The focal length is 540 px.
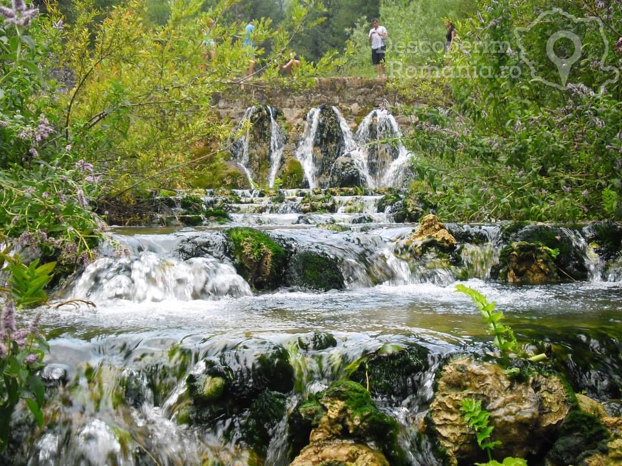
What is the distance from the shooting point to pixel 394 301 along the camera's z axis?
5586mm

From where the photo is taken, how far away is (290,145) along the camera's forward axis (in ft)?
56.8

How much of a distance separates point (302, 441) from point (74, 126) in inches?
162

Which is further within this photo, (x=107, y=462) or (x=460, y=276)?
(x=460, y=276)

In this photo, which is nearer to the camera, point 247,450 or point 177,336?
point 247,450

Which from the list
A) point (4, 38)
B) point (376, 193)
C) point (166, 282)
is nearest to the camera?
point (4, 38)

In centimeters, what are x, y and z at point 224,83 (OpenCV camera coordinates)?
(-107, -186, 666)

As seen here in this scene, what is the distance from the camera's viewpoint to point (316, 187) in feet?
53.5

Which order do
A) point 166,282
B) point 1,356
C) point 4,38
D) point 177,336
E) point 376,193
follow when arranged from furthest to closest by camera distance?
point 376,193
point 166,282
point 177,336
point 4,38
point 1,356

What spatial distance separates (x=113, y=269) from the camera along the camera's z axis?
6.01 meters

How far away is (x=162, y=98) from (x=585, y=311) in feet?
16.7

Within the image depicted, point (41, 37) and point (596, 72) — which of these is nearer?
point (41, 37)

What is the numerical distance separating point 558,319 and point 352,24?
1183 inches

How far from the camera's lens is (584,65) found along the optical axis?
6.51 meters

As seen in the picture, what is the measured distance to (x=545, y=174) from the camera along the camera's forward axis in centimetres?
616

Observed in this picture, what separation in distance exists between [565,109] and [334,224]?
4298 millimetres

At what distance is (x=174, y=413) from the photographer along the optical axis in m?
3.42

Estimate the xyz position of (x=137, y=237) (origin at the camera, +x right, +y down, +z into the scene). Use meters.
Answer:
(-2.18, 0.06, 6.75)

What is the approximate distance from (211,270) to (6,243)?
3.33 meters

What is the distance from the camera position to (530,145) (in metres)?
5.34

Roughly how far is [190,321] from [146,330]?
47 cm

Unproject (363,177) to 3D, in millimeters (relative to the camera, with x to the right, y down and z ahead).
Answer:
(1574, -1672, 16203)

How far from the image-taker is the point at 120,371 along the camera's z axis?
3.59 m
